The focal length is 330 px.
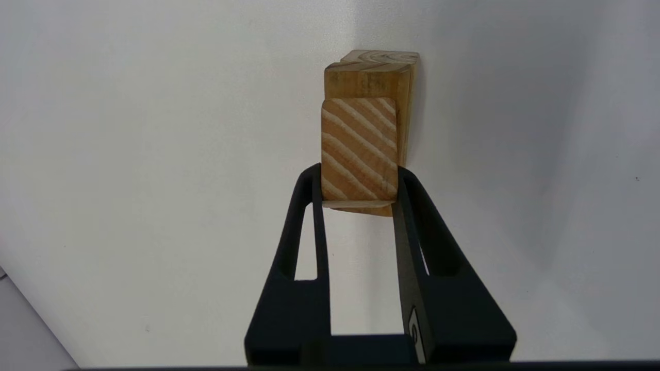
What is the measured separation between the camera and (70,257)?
0.29m

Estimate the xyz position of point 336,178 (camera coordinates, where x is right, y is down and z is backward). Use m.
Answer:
(0.000, -0.004, -0.107)

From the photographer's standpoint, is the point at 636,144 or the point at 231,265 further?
the point at 231,265

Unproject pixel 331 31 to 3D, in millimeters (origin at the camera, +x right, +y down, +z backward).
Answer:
(-2, -71, -149)

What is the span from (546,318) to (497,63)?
6.27 inches

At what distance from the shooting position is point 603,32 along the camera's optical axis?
12.6 cm

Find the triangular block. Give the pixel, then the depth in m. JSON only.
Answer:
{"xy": [359, 149], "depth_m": 0.105}

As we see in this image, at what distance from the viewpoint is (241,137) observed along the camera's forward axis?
0.617 ft

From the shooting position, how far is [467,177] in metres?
0.17

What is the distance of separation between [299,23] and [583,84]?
12.4 cm

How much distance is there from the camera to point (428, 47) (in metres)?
0.14

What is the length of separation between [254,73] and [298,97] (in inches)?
0.99

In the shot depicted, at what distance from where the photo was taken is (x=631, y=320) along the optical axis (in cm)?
18.9

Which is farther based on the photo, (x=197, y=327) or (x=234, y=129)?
(x=197, y=327)

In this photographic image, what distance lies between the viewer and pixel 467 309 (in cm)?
7.0

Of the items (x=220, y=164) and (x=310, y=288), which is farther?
(x=220, y=164)

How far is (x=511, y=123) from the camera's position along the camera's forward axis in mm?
150

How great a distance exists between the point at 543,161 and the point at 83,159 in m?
0.28
